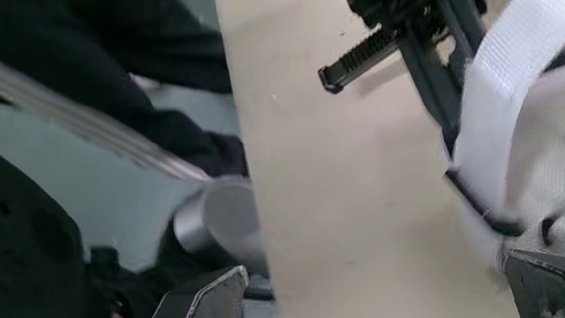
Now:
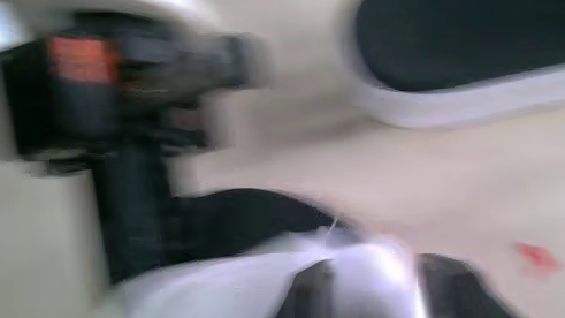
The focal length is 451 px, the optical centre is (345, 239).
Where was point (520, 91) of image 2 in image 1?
out of view
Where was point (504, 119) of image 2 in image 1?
out of view
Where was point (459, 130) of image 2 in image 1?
out of view
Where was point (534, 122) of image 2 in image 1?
out of view
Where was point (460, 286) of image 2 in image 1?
on the gripper
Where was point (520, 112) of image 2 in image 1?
out of view
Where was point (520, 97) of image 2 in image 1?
out of view
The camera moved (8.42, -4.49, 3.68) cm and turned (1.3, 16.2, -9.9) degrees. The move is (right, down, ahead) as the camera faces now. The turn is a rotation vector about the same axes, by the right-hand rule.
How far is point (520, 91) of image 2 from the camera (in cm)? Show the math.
Same point in image 1: out of view, so can't triangulate
Estimated depth ≈ 19.2 cm
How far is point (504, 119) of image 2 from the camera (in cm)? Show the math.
Same point in image 1: out of view, so can't triangulate
Estimated depth ≈ 18.9 cm
